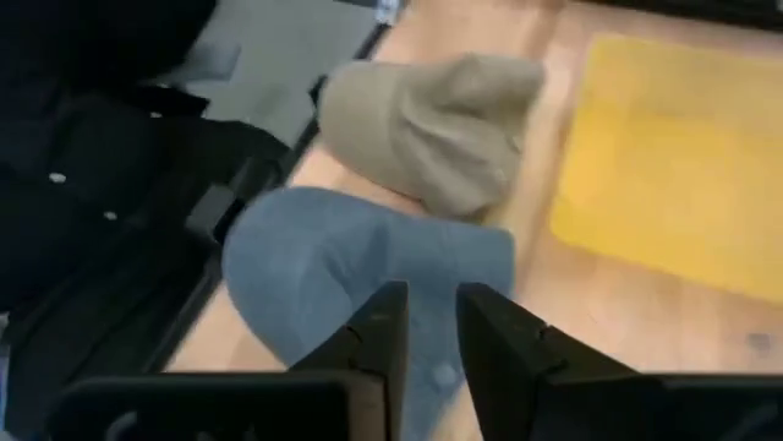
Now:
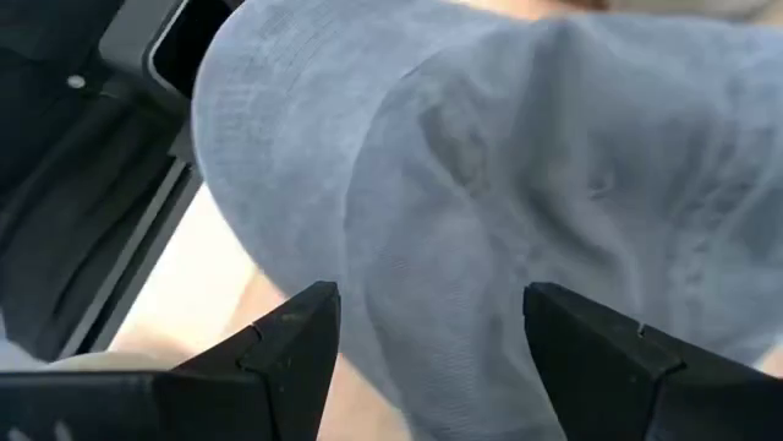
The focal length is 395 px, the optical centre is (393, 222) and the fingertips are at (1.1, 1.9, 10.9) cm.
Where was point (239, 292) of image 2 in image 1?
[236, 343]
